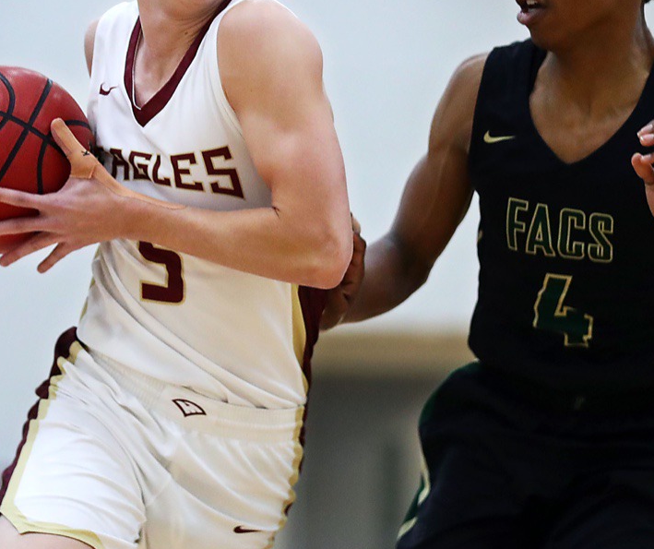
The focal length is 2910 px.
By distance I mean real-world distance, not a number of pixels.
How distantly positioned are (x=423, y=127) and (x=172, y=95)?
13.0 meters

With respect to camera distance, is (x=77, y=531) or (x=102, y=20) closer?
(x=77, y=531)

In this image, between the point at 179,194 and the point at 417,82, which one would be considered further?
the point at 417,82

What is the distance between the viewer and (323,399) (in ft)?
69.8

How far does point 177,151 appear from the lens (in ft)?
20.9

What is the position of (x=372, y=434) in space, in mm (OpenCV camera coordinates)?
(330, 1166, 21288)

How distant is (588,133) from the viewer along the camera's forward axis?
6895 millimetres

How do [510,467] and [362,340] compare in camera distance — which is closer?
[510,467]

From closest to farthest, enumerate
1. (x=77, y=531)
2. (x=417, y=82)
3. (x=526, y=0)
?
(x=77, y=531)
(x=526, y=0)
(x=417, y=82)

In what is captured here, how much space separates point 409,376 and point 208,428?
565 inches

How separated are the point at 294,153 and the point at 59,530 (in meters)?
0.91

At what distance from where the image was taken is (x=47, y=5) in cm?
1990

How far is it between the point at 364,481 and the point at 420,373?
50.7 inches

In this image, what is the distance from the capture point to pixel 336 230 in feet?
19.8

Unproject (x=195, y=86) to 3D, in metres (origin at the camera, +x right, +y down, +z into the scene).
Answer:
(-0.29, -0.41, 6.31)

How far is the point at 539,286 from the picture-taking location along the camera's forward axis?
695cm

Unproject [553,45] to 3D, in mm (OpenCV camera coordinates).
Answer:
(540, -544, 6914)

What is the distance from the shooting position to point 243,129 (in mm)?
6127

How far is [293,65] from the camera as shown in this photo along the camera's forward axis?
19.8ft

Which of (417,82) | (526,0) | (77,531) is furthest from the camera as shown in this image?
(417,82)

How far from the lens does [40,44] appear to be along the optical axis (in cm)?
1985

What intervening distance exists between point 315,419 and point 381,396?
578 millimetres

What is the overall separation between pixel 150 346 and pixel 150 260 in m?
0.20
